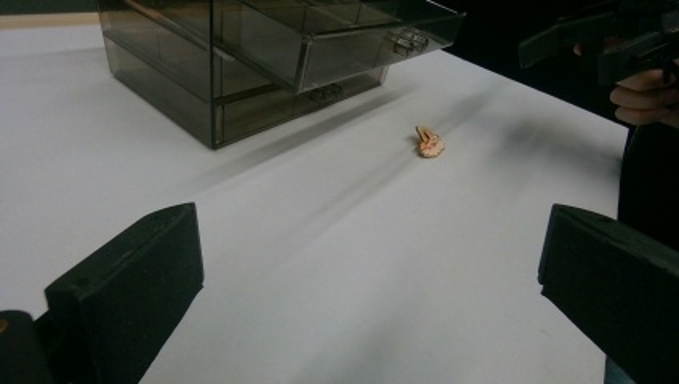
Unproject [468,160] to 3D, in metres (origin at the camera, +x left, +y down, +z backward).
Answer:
(-0.116, -0.028, -0.313)

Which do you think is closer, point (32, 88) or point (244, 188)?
point (244, 188)

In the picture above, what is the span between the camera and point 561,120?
44.2cm

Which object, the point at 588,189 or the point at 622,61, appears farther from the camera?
the point at 588,189

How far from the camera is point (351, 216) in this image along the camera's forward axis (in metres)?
0.225

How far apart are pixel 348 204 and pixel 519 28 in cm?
50.4

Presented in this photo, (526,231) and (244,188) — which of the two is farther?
(526,231)

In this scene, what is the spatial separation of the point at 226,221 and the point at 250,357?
79 mm

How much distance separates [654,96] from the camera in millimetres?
314

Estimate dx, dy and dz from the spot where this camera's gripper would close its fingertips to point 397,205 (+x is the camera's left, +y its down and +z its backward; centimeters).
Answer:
(-3.1, 0.2, -13.1)

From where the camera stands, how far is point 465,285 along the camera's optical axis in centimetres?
20.4

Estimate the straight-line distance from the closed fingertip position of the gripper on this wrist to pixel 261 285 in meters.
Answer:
0.087

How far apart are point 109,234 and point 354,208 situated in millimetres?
139

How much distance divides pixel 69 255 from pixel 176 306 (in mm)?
121

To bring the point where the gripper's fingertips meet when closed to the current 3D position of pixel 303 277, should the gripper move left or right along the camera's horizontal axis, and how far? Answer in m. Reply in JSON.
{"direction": "left", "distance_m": 0.029}

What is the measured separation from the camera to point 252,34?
0.606 ft

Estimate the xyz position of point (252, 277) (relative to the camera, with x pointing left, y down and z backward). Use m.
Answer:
(0.044, 0.043, -0.176)

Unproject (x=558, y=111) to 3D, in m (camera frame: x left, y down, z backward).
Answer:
(-0.295, -0.110, -0.466)

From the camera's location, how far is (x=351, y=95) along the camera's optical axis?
35.4cm

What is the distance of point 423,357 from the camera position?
6.47 inches

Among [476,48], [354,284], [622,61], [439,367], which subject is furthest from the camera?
[476,48]

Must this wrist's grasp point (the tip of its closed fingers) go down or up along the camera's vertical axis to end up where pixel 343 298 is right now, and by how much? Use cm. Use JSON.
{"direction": "down", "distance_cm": 4.7}

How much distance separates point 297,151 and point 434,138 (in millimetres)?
129

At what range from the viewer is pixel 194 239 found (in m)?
0.089

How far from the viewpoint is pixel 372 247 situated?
0.210 metres

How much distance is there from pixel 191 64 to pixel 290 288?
15.4cm

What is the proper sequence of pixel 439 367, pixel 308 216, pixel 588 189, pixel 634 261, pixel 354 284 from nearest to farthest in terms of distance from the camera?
pixel 634 261 < pixel 439 367 < pixel 354 284 < pixel 308 216 < pixel 588 189
